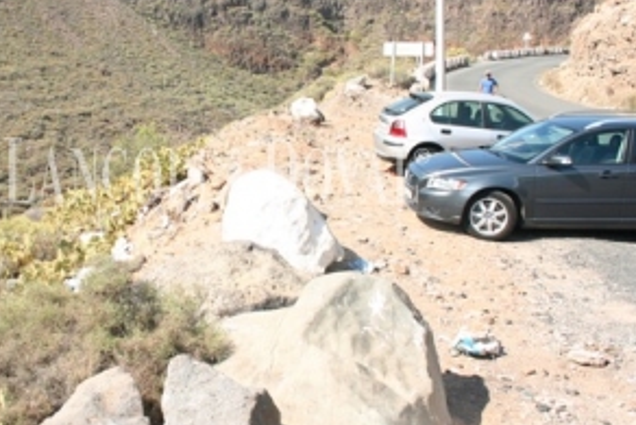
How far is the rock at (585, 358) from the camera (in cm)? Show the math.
Endpoints: (566, 353), (610, 362)
True span ≈ 36.5 cm
Apparent span = sqrt((610 - 566)^2 + (362 - 353)^2) = 45 px
Focal length ≈ 740 px
Depth = focal length * true span / apparent span = 740 * 36.5 / 45 = 600.2 cm
